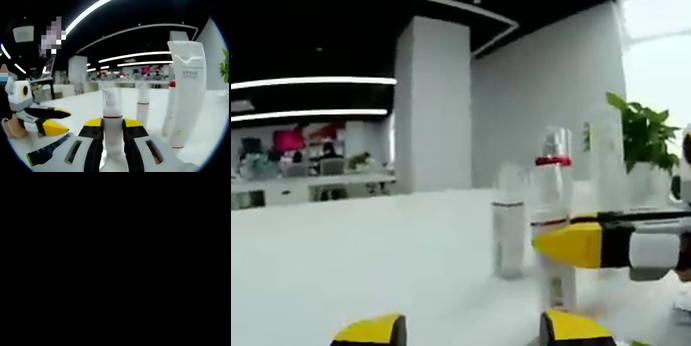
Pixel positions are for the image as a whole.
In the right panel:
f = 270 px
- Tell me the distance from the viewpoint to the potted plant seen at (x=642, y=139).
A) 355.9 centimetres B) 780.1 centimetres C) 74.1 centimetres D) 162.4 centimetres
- C
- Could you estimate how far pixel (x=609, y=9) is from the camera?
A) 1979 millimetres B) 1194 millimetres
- A
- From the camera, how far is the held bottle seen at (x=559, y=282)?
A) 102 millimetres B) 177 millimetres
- B
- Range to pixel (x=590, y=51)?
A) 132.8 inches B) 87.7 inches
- B
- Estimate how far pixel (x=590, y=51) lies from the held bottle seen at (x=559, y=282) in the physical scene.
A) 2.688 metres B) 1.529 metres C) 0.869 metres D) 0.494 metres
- A
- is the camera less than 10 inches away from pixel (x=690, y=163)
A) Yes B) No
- A
